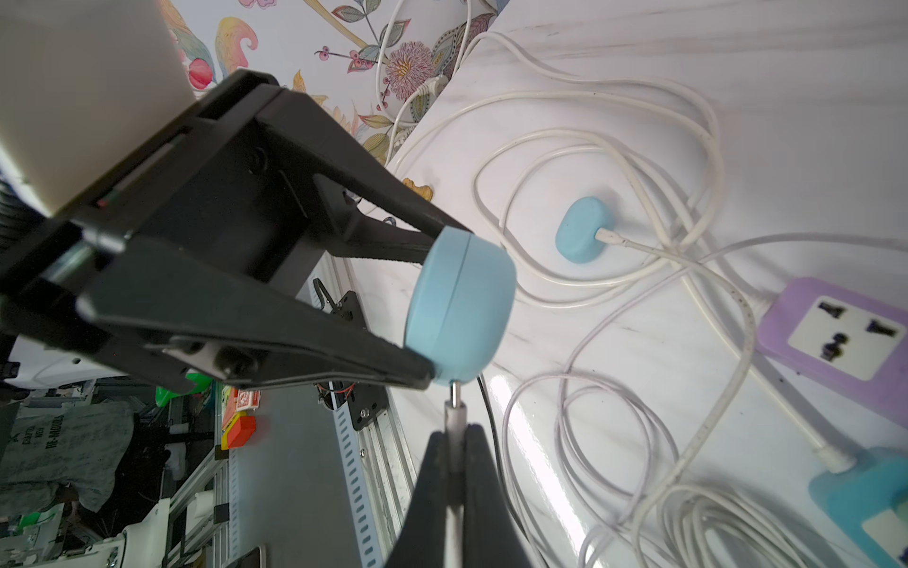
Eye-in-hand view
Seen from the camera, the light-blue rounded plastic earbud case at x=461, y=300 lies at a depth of 3 in.
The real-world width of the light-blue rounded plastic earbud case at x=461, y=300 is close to 1 in.
